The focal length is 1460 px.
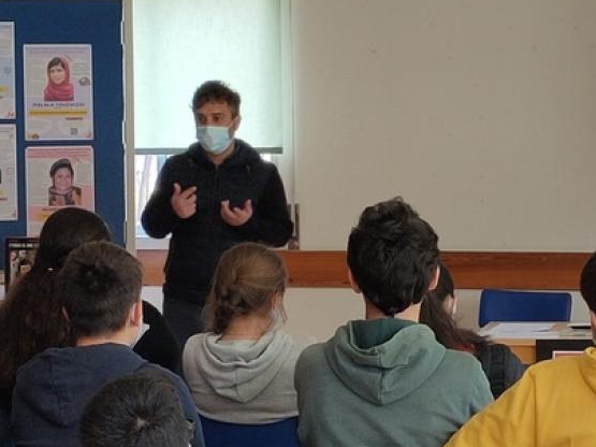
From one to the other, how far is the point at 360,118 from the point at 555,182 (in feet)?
2.77

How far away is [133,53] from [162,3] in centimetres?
31

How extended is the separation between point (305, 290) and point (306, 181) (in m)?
0.46

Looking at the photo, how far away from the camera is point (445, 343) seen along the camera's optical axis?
341 cm

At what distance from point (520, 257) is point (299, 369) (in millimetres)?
2966

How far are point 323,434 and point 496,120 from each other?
3.17m

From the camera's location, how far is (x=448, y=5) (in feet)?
19.3

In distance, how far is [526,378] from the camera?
8.39ft

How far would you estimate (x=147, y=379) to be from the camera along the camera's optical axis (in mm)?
2108

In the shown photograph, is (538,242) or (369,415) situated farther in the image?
(538,242)

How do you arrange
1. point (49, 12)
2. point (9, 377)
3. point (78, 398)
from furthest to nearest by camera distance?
point (49, 12) > point (9, 377) > point (78, 398)

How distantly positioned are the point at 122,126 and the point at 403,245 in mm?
2919

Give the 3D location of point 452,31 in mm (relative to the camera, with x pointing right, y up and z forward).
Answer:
(623, 772, 5874)

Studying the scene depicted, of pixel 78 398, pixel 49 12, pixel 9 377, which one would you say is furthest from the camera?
pixel 49 12

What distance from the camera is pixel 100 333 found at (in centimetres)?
297

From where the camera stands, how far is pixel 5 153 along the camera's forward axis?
5.78 metres

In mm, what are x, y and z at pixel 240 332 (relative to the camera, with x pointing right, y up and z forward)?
(-131, -248, 3347)

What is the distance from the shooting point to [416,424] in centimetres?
279

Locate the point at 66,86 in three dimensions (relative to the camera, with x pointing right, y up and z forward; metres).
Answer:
(-0.90, 0.53, 5.78)

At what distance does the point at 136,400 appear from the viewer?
2.08 m

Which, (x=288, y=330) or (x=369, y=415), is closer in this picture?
(x=369, y=415)

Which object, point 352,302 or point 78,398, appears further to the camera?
point 352,302

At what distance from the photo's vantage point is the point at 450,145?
5909mm
